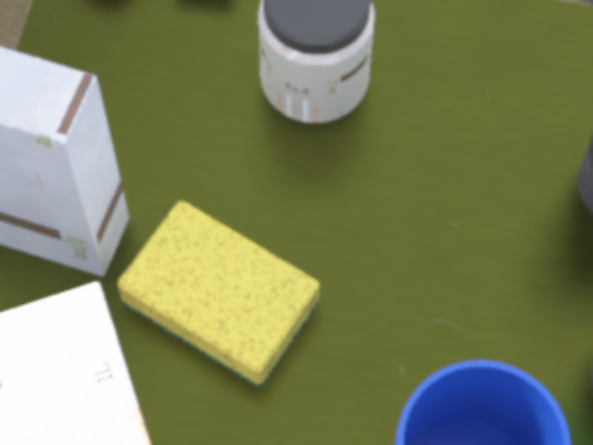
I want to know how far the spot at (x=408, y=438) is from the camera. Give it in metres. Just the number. 0.830
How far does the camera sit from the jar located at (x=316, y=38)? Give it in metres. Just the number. 0.842
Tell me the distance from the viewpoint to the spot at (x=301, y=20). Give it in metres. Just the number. 0.847
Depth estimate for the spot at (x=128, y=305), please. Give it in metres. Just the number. 0.875
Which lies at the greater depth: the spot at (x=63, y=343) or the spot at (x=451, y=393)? spot at (x=451, y=393)
